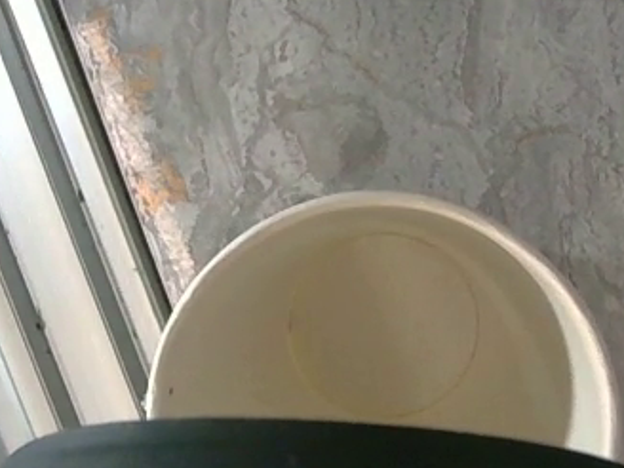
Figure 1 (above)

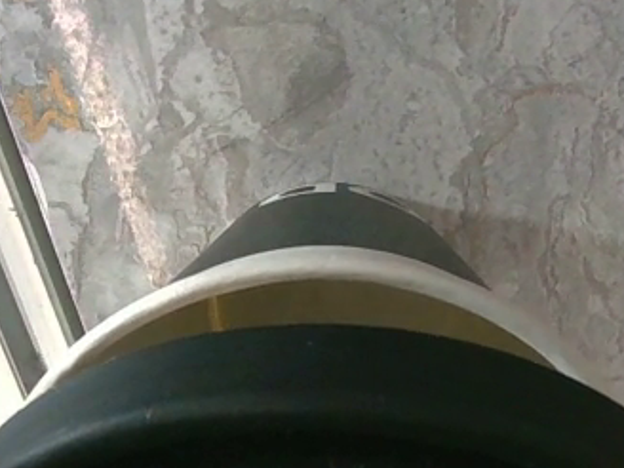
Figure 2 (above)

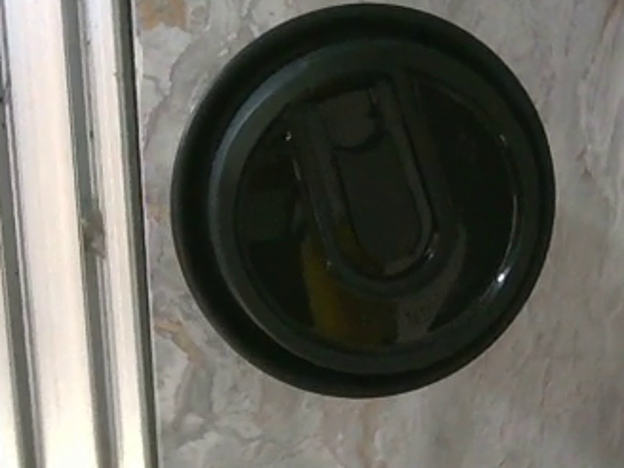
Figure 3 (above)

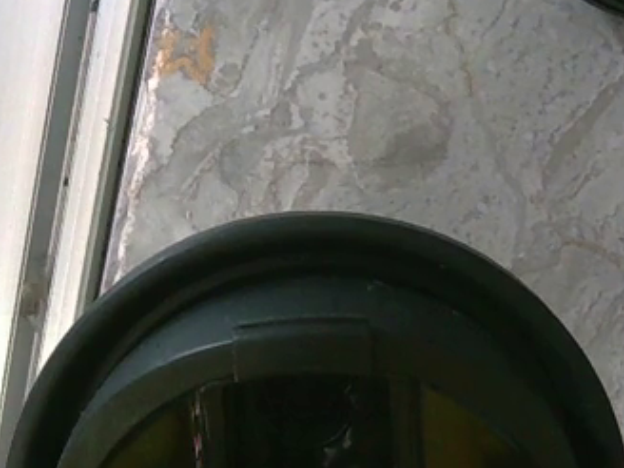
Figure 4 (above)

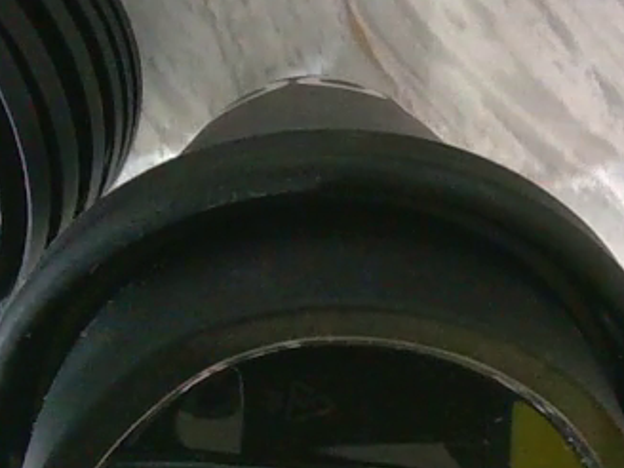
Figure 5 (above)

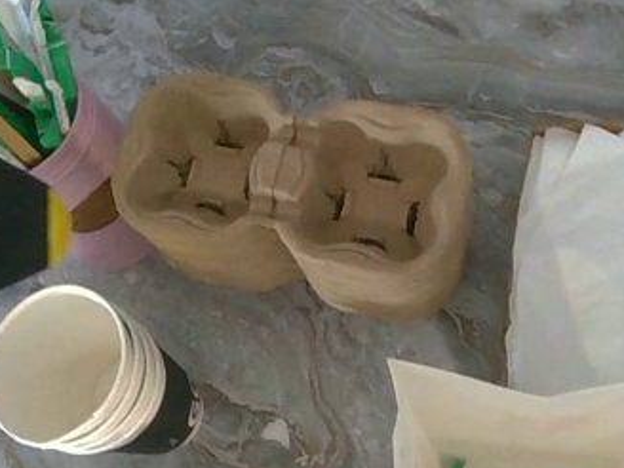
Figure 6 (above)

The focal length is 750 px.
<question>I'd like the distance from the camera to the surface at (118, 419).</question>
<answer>41.4 cm</answer>
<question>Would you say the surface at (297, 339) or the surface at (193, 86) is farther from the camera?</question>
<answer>the surface at (297, 339)</answer>
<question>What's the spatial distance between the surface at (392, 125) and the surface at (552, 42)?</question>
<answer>23.3 cm</answer>
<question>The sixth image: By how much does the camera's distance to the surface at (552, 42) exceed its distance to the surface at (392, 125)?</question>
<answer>15.7 cm</answer>
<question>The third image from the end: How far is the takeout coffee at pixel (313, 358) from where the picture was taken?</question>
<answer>8.6 cm</answer>
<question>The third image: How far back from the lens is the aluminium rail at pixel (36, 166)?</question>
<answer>27.8 cm</answer>
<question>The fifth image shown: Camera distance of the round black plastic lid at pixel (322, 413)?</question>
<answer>7.7 cm</answer>
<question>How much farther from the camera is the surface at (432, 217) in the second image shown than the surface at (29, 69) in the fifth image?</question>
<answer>7.0 cm</answer>
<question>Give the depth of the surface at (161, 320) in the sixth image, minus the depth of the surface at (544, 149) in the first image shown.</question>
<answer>34.7 cm</answer>
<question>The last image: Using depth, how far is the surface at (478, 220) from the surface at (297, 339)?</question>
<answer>16.1 cm</answer>
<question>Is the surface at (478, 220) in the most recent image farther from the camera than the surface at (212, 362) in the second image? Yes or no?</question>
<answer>yes</answer>
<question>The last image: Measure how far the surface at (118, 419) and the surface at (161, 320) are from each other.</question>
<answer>17.3 cm</answer>
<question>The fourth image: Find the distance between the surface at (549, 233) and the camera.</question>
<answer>20.7 cm</answer>
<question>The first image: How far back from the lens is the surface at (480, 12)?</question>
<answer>23.6 cm</answer>
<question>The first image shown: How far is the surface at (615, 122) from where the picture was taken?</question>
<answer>23.4 cm</answer>
